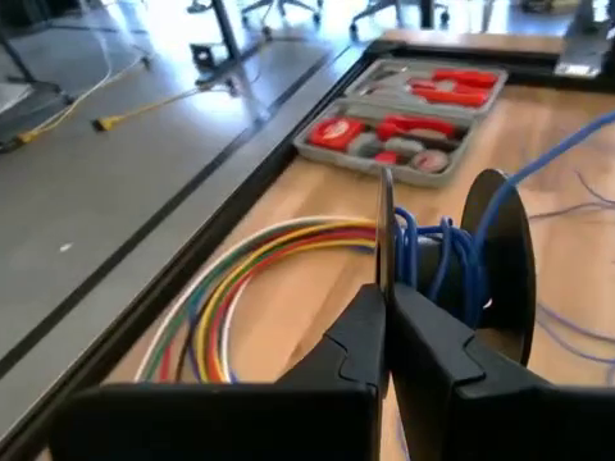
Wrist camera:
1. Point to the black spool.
[487, 261]
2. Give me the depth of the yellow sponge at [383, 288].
I can't find the yellow sponge in this picture.
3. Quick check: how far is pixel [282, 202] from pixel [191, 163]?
They're about 1.84 m apart.
